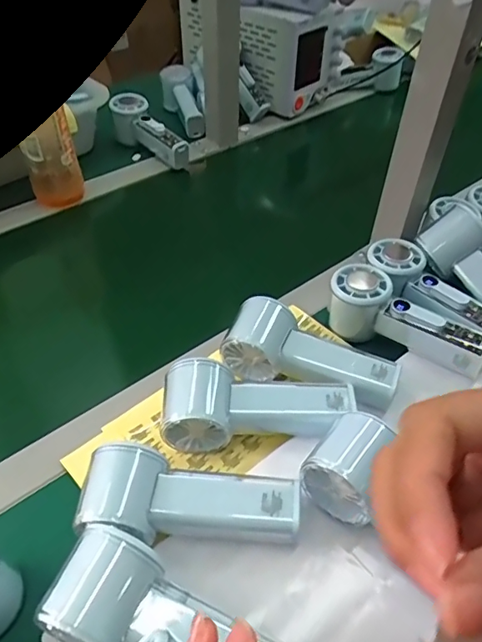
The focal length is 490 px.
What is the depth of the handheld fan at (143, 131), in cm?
74.0
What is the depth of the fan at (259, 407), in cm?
39.8
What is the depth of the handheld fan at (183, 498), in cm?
34.6
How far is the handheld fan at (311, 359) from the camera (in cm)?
43.4
